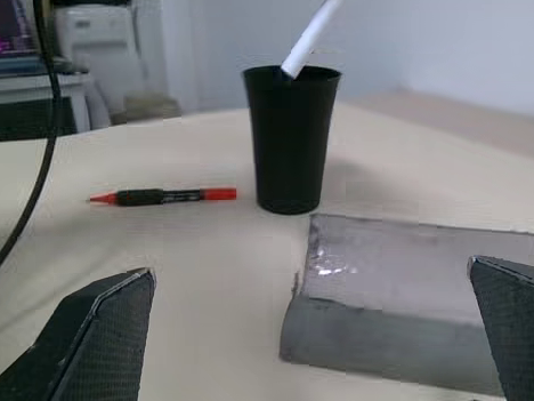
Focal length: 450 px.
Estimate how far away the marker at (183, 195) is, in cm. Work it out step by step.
Physical span ≈ 13.8 cm
Endpoints: (88, 200), (236, 193)
Apparent span = √((236 - 88)² + (200 - 193)²) = 148 px
Distance from the camera = focal length · physical span / apparent span = 450 · 13.8 / 148 = 42.0 cm
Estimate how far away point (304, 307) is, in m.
0.233
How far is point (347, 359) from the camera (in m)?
0.234
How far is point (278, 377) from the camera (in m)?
0.237
